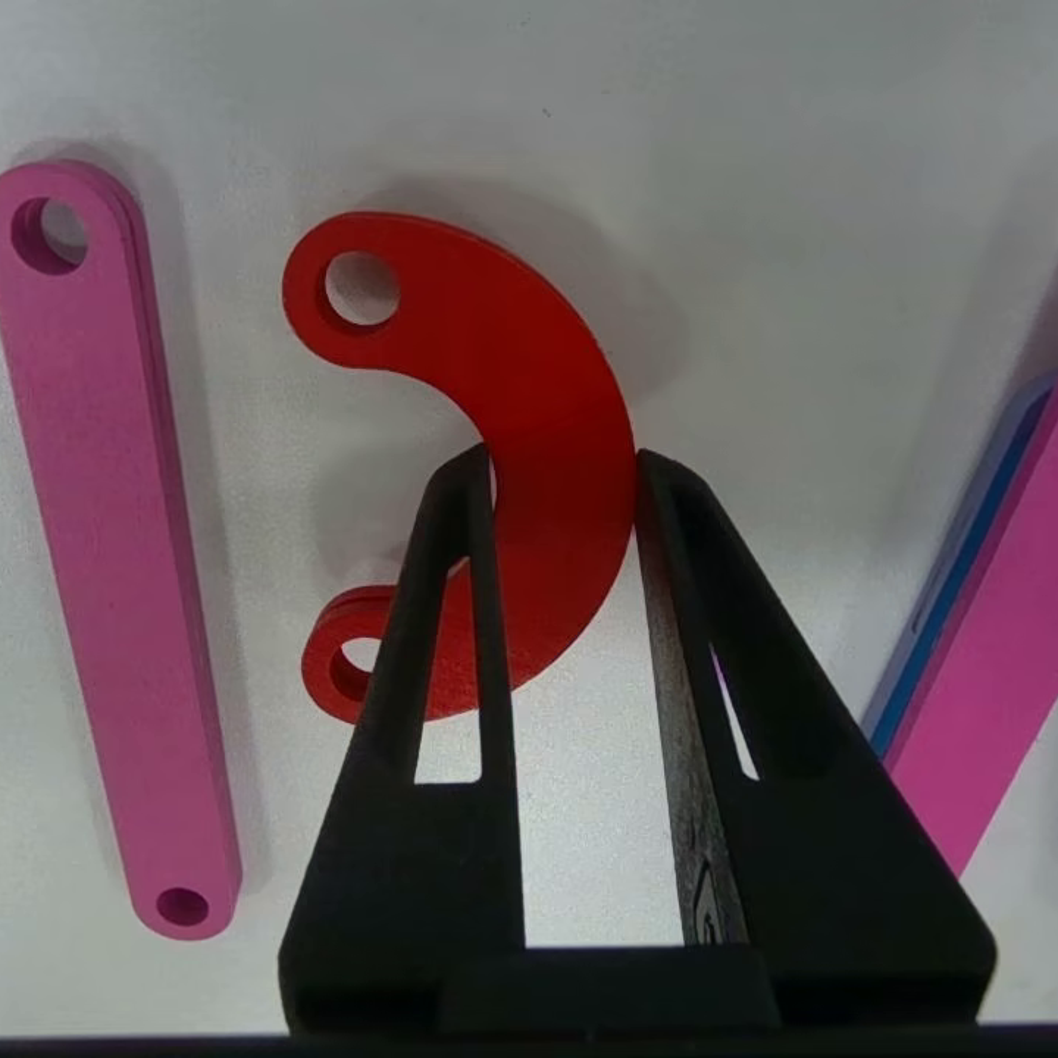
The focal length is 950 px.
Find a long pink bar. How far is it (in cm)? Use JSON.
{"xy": [78, 325], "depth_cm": 11.8}
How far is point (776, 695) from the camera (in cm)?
9.0
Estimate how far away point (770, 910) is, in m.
0.068
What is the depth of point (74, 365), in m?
0.121
